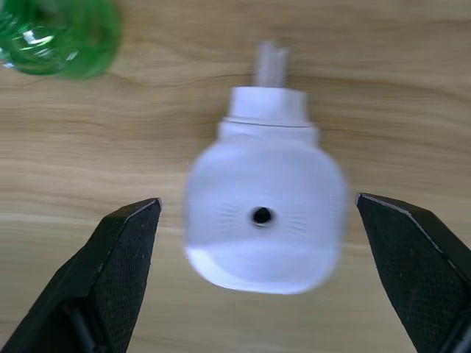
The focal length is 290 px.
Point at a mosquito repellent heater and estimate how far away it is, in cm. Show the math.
Pixel: (264, 213)
Edges: (194, 162), (340, 173)
Size in the image = √((340 − 194)² + (173 − 162)²) = 146 px
Real size ≈ 5.1 cm
Depth = focal length × real size / size in the image = 290 × 5.1 / 146 = 10.1 cm
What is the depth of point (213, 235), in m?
0.099
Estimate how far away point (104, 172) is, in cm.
15.2
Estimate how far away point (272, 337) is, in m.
0.165
